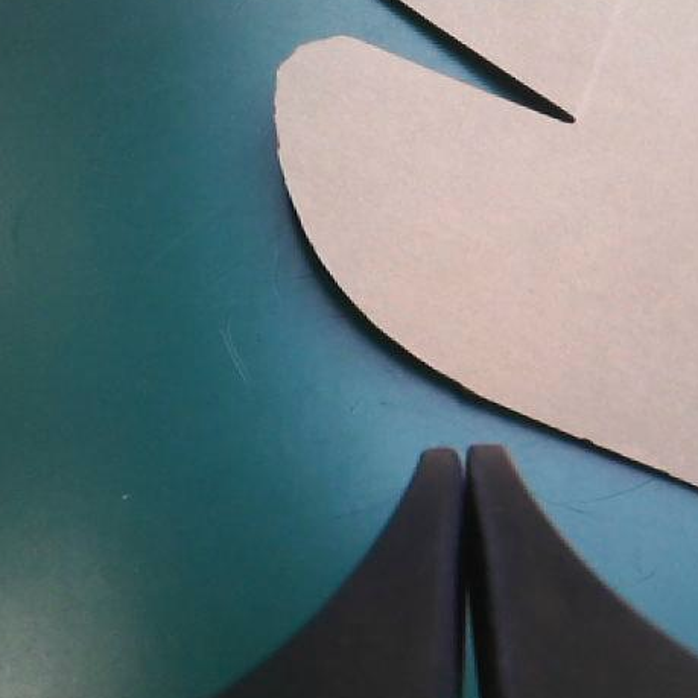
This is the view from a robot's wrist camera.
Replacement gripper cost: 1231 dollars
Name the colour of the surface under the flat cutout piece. The surface is blue-green.
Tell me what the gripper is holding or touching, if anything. The gripper isn't holding anything; its fingers are closed with nothing between them.
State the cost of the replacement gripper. The replacement gripper costs 1231 dollars.
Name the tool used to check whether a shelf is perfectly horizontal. A spirit level
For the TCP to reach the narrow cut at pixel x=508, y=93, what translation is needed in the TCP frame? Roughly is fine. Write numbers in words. two centimetres to the right / five centimetres up / sixteen centimetres forward
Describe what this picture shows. A flat, pale cutout with a rounded lobe and a narrow notch lies on a blue-green surface, with the dark tips of a gripper at the bottom.
